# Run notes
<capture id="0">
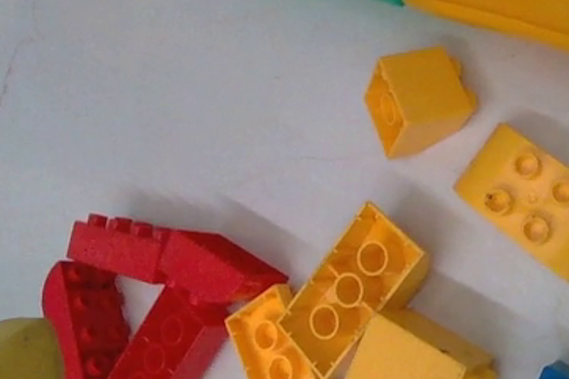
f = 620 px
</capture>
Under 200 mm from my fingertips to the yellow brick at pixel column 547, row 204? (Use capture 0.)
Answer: Yes.
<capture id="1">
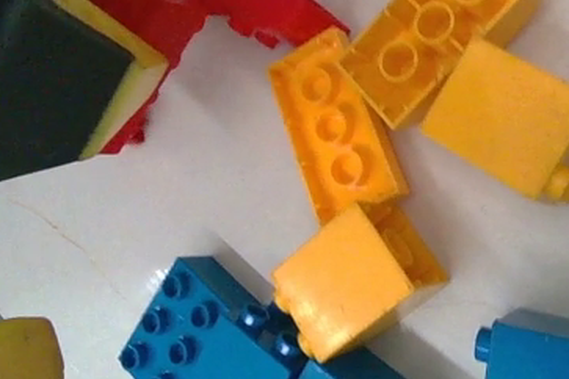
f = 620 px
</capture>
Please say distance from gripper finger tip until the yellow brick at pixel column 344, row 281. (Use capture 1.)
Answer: 88 mm.
